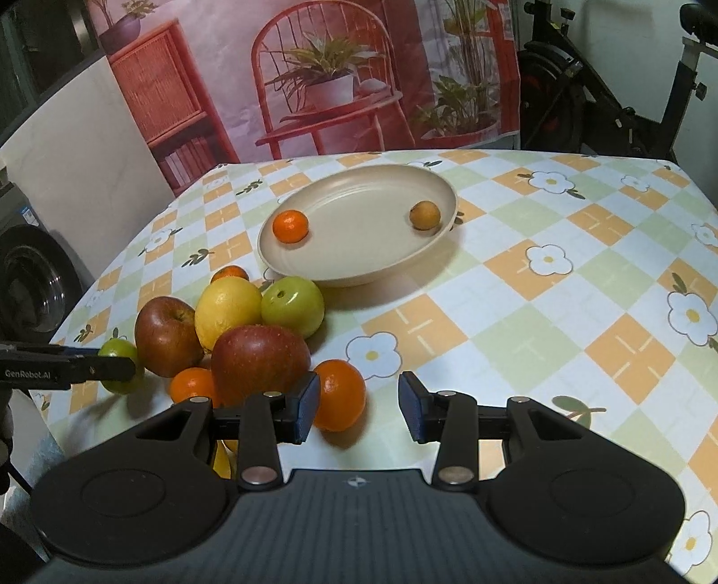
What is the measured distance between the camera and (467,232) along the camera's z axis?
294 mm

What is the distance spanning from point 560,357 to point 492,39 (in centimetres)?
117.3

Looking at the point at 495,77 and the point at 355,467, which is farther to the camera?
the point at 495,77

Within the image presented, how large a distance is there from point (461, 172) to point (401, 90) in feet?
2.292

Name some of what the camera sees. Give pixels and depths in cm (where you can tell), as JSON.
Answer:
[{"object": "beige plate", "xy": [359, 265]}, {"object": "checked flower-print cloth", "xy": [561, 315], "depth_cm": 20.6}, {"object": "orange", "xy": [339, 395], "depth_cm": 17.7}, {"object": "printed backdrop", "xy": [337, 77], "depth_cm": 79.6}, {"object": "small brownish fruit", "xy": [424, 216], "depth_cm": 28.8}]

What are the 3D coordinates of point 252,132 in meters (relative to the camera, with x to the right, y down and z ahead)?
(-0.287, -0.452, 0.815)

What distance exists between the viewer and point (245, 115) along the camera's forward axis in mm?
775

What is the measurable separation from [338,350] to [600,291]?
0.675ft

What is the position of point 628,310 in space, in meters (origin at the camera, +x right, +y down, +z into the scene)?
(0.202, 0.010, 0.188)

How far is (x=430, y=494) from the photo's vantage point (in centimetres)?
5.1

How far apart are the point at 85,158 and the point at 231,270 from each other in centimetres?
114.3

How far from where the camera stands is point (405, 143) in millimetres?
1004

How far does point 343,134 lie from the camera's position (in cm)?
91.6

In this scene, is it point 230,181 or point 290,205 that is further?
point 230,181

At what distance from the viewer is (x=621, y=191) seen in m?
0.282

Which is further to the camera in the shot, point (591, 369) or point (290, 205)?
point (290, 205)

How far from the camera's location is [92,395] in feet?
0.869

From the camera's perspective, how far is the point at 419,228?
0.981 feet
